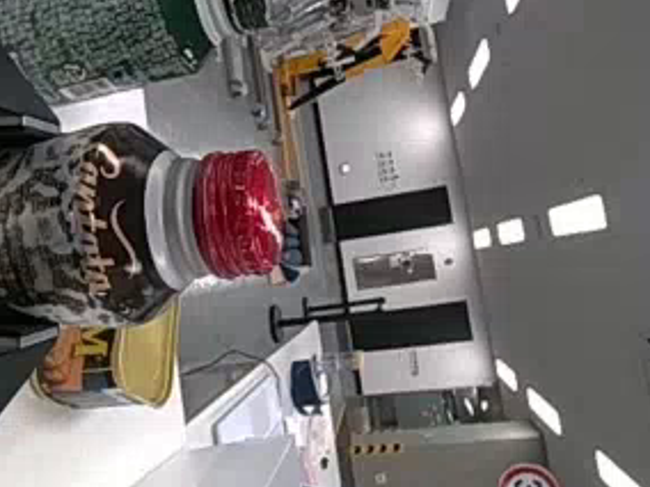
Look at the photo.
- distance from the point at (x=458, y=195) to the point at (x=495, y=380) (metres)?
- Looks like 3.70 m.
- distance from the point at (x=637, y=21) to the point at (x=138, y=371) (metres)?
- Looks like 4.06 m.
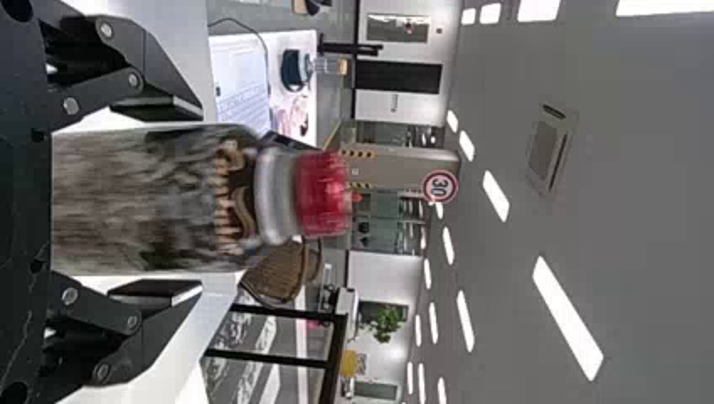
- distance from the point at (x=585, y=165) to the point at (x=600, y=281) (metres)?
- Looks like 0.95 m.
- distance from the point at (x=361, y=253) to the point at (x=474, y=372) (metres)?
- Looks like 6.25 m.
